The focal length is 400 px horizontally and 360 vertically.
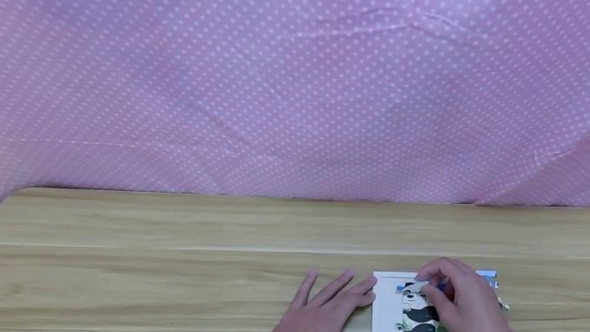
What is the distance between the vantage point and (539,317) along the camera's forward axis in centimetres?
44.5

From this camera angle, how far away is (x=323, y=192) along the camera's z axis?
616 mm

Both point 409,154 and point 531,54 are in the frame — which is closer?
point 531,54

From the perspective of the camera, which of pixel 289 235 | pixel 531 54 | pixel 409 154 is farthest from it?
pixel 289 235

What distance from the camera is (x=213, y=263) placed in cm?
57.1

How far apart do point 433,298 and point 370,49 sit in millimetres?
321

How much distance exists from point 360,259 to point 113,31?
1.324ft

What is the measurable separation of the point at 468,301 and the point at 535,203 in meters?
0.28

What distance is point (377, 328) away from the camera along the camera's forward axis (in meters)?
0.47

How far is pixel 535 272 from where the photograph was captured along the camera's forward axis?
0.49 metres

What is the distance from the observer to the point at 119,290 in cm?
55.6

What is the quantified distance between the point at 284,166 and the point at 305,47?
0.18m

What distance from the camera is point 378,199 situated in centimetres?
62.0

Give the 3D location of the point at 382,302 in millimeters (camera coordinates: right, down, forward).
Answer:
(109, 195, 491)

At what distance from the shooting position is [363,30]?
415mm

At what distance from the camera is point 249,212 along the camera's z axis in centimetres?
63.0

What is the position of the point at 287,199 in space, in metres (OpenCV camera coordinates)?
(-0.011, 0.060, 0.648)

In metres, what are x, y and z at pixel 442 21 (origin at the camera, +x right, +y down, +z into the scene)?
(0.134, -0.146, 0.367)

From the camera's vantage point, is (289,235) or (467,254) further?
(289,235)

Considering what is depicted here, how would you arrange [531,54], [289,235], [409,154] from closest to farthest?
[531,54], [409,154], [289,235]

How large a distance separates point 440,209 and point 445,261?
16.4 cm

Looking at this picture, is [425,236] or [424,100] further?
[425,236]

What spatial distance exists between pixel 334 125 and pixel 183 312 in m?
0.32
